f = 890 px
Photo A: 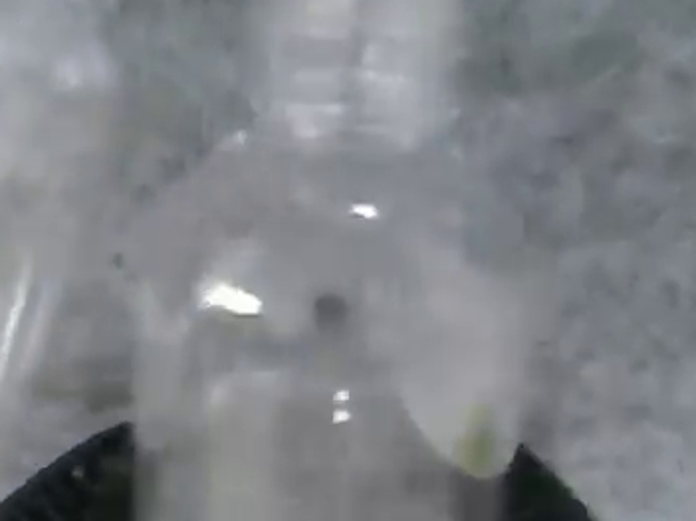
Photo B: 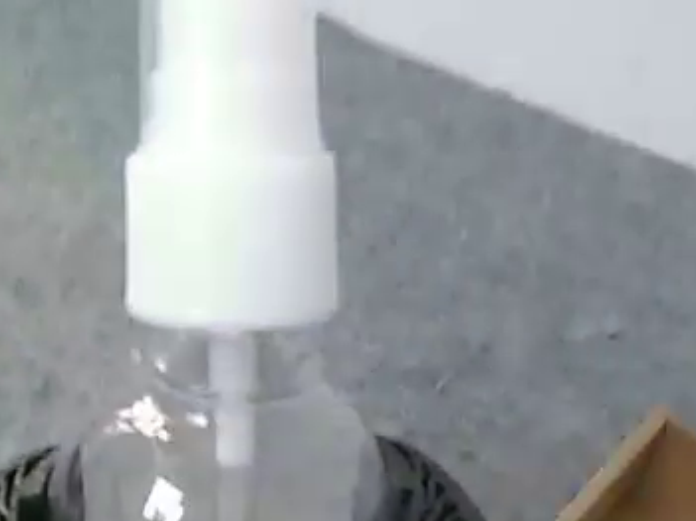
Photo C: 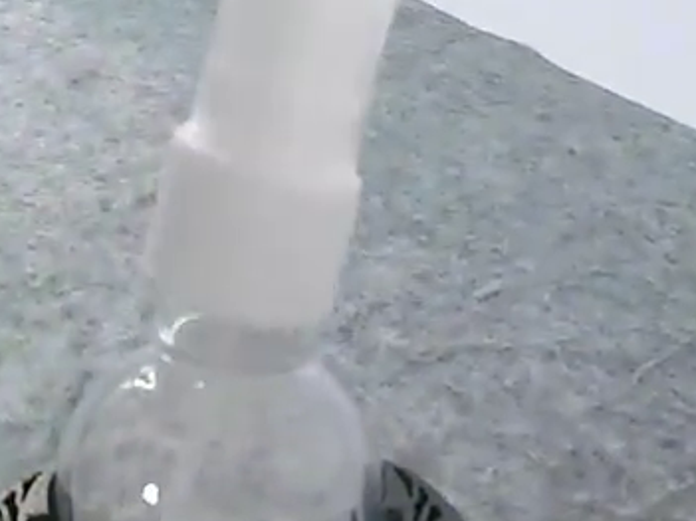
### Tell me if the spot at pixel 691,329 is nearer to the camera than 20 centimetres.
No.

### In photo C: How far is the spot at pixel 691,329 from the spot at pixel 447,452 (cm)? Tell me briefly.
Around 12.0 centimetres, point to point.

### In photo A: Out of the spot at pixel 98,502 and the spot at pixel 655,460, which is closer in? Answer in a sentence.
The spot at pixel 98,502 sits closer.

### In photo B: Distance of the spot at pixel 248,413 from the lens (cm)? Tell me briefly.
Approximately 10.1 centimetres.

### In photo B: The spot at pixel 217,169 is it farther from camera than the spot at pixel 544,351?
No.

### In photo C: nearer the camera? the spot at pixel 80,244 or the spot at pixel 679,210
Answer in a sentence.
The spot at pixel 80,244 is nearer the lens.

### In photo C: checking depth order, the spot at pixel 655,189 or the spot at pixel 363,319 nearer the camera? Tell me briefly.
Going with the spot at pixel 363,319.

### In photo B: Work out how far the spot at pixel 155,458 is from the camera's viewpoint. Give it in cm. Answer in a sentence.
The depth is 10.0 centimetres.

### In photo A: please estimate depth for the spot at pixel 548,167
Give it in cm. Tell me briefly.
Somewhere near 11.3 centimetres.

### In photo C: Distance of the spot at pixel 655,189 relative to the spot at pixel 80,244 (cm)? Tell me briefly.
Just about 25.4 centimetres.

